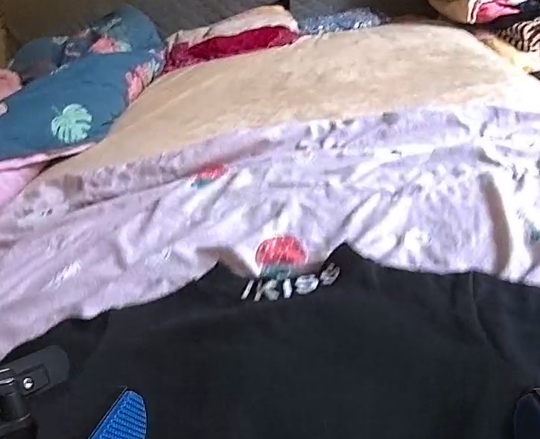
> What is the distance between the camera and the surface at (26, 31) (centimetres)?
Looks like 195.1 centimetres.
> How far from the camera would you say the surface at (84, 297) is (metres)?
The camera is 0.499 metres from the surface at (84, 297).
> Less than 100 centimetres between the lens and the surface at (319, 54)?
No
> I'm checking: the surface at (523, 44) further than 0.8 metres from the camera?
Yes
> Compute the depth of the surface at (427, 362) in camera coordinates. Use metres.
Roughly 0.317 metres from the viewpoint.
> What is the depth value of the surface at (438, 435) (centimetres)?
Around 26.4 centimetres.
